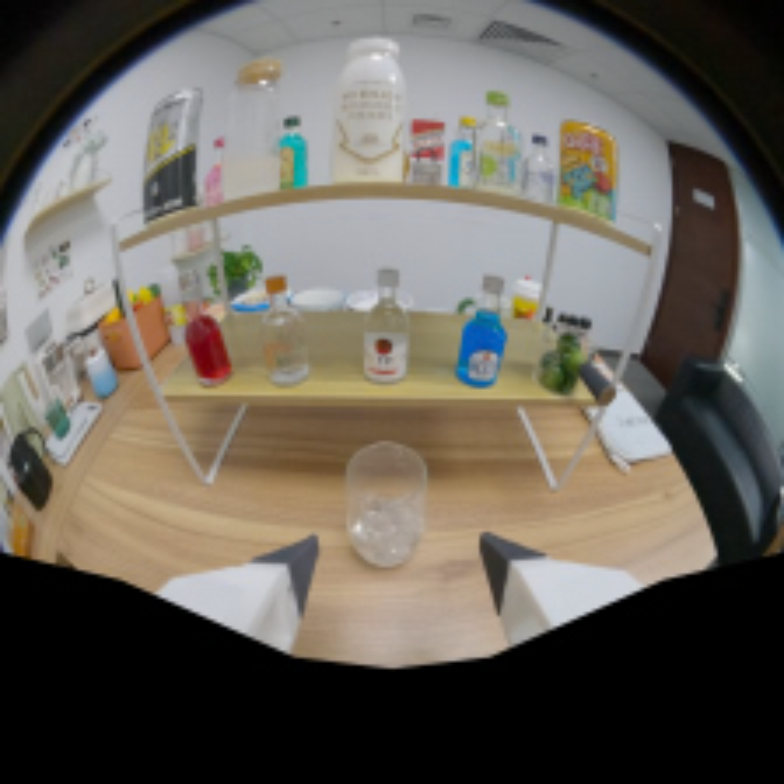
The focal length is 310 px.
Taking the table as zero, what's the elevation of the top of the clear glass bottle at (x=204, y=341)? 8.9 inches
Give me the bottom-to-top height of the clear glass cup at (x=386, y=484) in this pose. 5.3 inches
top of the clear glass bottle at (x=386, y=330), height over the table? 10.0 inches
